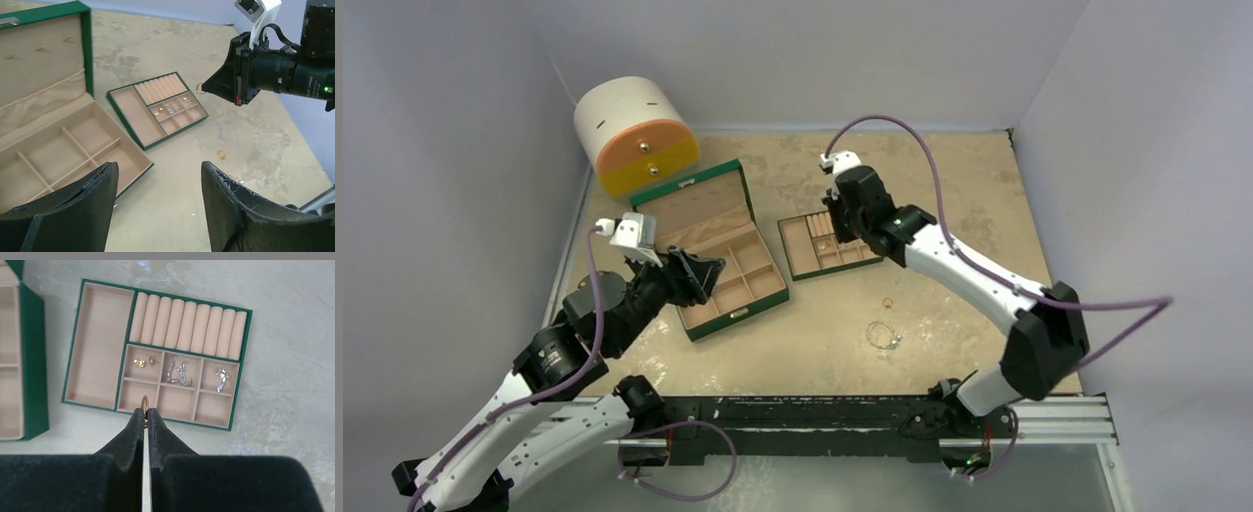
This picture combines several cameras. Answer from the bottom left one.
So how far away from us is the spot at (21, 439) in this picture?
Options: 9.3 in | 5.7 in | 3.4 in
9.3 in
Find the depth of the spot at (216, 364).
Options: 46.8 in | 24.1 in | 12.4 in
12.4 in
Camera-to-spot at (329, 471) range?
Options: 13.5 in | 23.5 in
13.5 in
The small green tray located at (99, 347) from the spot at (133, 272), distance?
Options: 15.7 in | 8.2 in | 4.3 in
4.3 in
